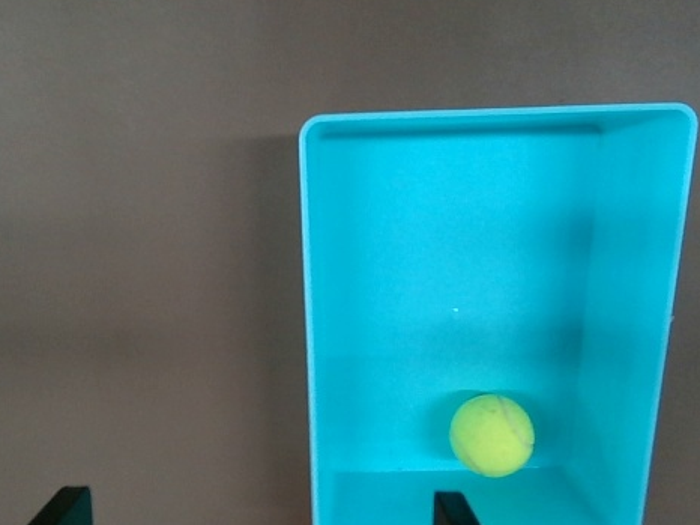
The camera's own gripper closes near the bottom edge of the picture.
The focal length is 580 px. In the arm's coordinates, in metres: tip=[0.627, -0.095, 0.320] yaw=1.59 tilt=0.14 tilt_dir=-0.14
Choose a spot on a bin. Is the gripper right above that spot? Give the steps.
Bin: at (310, 321)
Where the gripper would land: (297, 265)
Gap right in the picture ≈ 0.011 m
Gap up in the picture ≈ -0.016 m
Picture right, in the arm's axes = (cos(yaw), sin(yaw)) = (cos(1.59), sin(1.59)) = (-0.019, 1.000)
Picture up, in the arm's axes = (-sin(yaw), cos(yaw)) = (-1.000, -0.019)
Move = gap right × picture right + gap up × picture up = 0.011 × (-0.019, 1.000) + (-0.016) × (-1.000, -0.019) = (0.016, 0.011) m
Goal = tip + move = (0.627, -0.095) + (0.016, 0.011) = (0.643, -0.084) m
Distance to move = √(0.016² + 0.011²) = 0.019 m
Lined up (within 0.02 m)? 0.019 < 0.02, so yes
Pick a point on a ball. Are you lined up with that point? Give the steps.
Ball: at (490, 433)
Where the gripper would land: (297, 265)
Gap right in the picture ≈ 0.153 m
Gap up in the picture ≈ -0.124 m
Picture right, in the arm's axes = (cos(yaw), sin(yaw)) = (cos(1.59), sin(1.59)) = (-0.019, 1.000)
Picture up, in the arm's axes = (-sin(yaw), cos(yaw)) = (-1.000, -0.019)
Move = gap right × picture right + gap up × picture up = 0.153 × (-0.019, 1.000) + (-0.124) × (-1.000, -0.019) = (0.121, 0.155) m
Goal = tip + move = (0.627, -0.095) + (0.121, 0.155) = (0.748, 0.060) m
Distance to move = √(0.121² + 0.155²) = 0.197 m
Lined up (within 0.02 m)? 0.197 ≥ 0.02, so no
